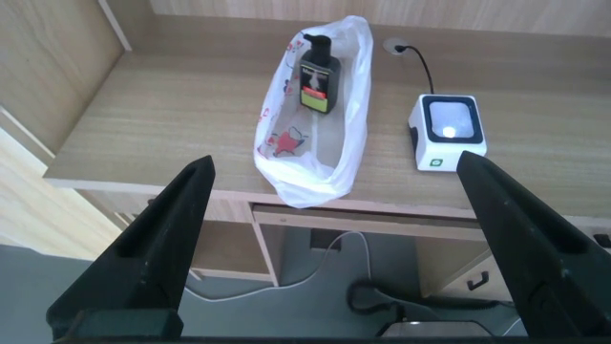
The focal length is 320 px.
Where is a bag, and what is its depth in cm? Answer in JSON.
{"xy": [308, 141], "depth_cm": 53.5}
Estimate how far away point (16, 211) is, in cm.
77.5
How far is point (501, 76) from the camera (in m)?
0.636
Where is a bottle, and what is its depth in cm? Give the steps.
Location: (319, 65)
Edges: (320, 35), (320, 112)
Size in the image = 112 - 35 = 77 px
Actual size ≈ 13.0 cm
Distance = focal length * actual size / size in the image = 320 * 13.0 / 77 = 54.0 cm
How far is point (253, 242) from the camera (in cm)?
106.5
